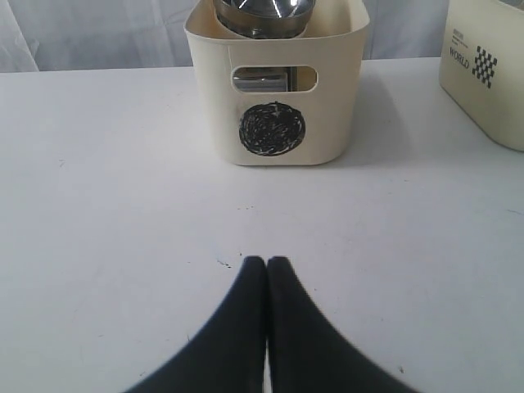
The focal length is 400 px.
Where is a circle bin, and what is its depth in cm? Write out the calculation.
Location: (299, 126)
Endpoints: (197, 82), (358, 82)
Apparent size = 358 - 197 = 161 px
Physical size: about 15.7 cm
Depth = focal length * physical size / apparent size = 400 * 15.7 / 161 = 39.0 cm
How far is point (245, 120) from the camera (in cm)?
40.3
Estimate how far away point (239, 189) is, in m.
0.414
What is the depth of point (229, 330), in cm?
7.8
